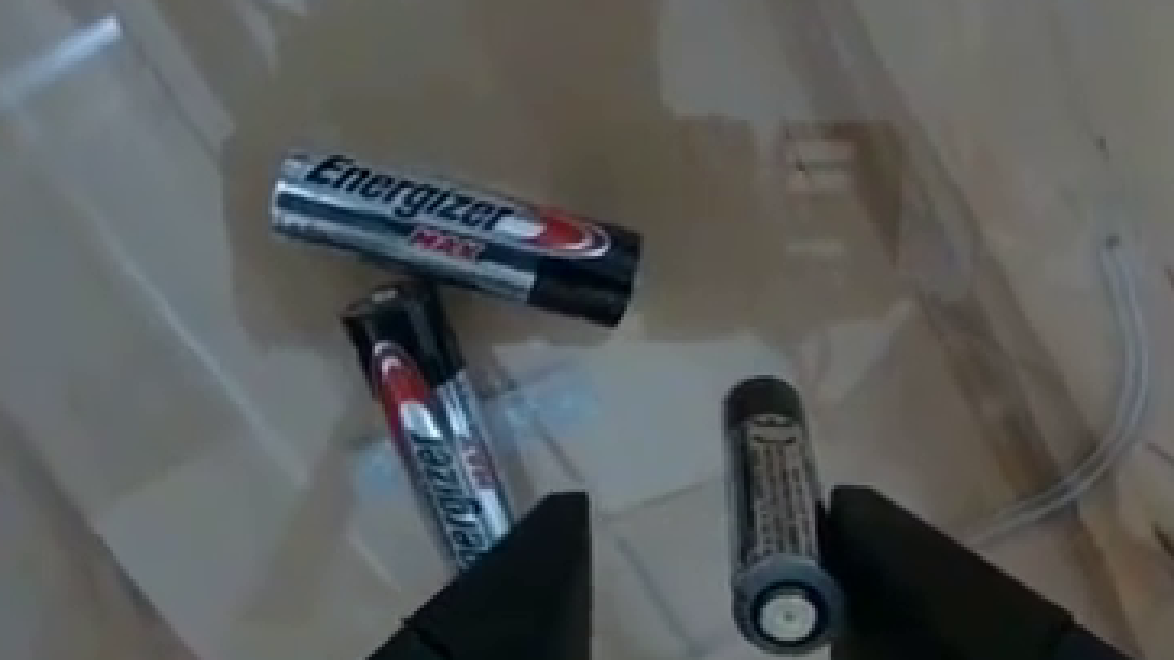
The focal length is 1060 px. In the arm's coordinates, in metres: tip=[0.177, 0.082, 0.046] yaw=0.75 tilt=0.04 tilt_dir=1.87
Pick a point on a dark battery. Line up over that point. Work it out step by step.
Dark battery: at (402, 338)
Where the gripper would land: (692, 525)
Offset right in the image ≈ -0.036 m
Offset up in the image ≈ 0.005 m
Image right, in the arm's axes = (cos(yaw), sin(yaw)) = (cos(0.75), sin(0.75)) = (0.732, 0.682)
Image up, in the arm's axes = (-sin(yaw), cos(yaw)) = (-0.682, 0.732)
Move = offset right × image right + offset up × image up = -0.036 × (0.732, 0.682) + 0.005 × (-0.682, 0.732) = (-0.030, -0.021) m
New position = tip + move = (0.177, 0.082) + (-0.030, -0.021) = (0.147, 0.061) m
Length of the move = √((-0.030)² + (-0.021)²) = 0.037 m
Lined up before the move (within 0.02 m)? 0.037 ≥ 0.02, so no
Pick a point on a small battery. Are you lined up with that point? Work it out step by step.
Small battery: at (467, 237)
Where the gripper would land: (692, 525)
Offset right in the image ≈ -0.026 m
Offset up in the image ≈ 0.022 m
Image right, in the arm's axes = (cos(yaw), sin(yaw)) = (cos(0.75), sin(0.75)) = (0.732, 0.682)
Image up, in the arm's axes = (-sin(yaw), cos(yaw)) = (-0.682, 0.732)
Move = offset right × image right + offset up × image up = -0.026 × (0.732, 0.682) + 0.022 × (-0.682, 0.732) = (-0.034, -0.002) m
New position = tip + move = (0.177, 0.082) + (-0.034, -0.002) = (0.143, 0.080) m
Length of the move = √((-0.034)² + (-0.002)²) = 0.034 m
Lined up (within 0.02 m)? 0.034 ≥ 0.02, so no
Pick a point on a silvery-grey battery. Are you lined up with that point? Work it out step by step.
Silvery-grey battery: at (784, 587)
Where the gripper would land: (692, 525)
Offset right in the image ≈ 0.006 m
Offset up in the image ≈ 0.004 m
Image right, in the arm's axes = (cos(yaw), sin(yaw)) = (cos(0.75), sin(0.75)) = (0.732, 0.682)
Image up, in the arm's axes = (-sin(yaw), cos(yaw)) = (-0.682, 0.732)
Move = offset right × image right + offset up × image up = 0.006 × (0.732, 0.682) + 0.004 × (-0.682, 0.732) = (0.002, 0.007) m
New position = tip + move = (0.177, 0.082) + (0.002, 0.007) = (0.179, 0.089) m
Length of the move = √(0.002² + 0.007²) = 0.007 m
Lined up (within 0.02 m)? 0.007 < 0.02, so yes
